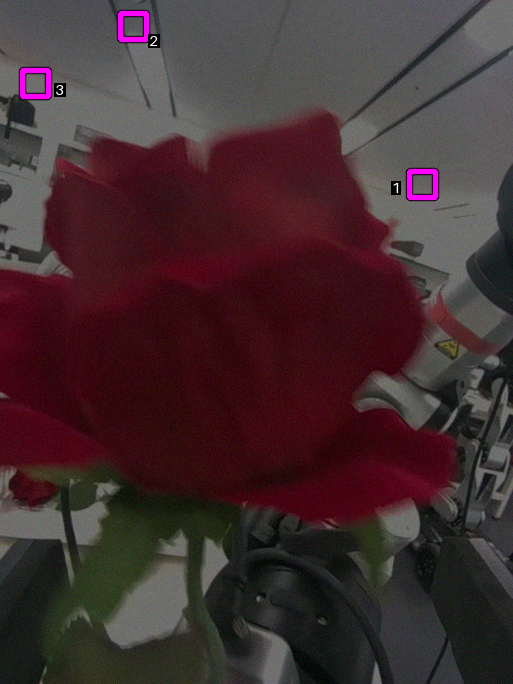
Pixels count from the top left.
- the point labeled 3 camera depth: 4.68 m
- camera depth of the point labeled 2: 3.44 m
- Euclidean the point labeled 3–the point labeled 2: 1.94 m
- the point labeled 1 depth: 4.76 m
